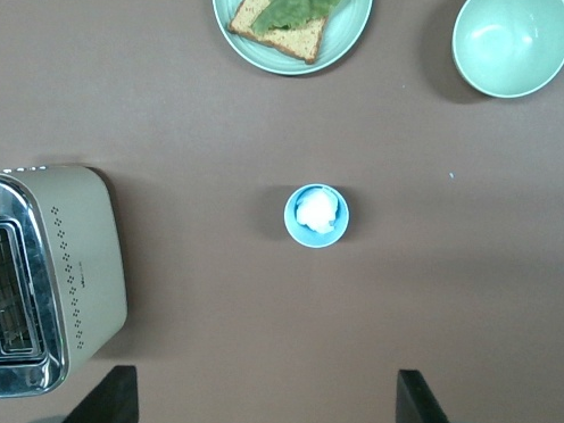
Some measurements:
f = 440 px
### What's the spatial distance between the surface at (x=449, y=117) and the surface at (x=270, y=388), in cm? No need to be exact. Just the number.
46

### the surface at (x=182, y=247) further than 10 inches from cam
Yes

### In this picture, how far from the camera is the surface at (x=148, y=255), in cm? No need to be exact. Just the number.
64

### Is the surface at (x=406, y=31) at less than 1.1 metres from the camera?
Yes

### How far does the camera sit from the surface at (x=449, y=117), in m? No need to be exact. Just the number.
0.57

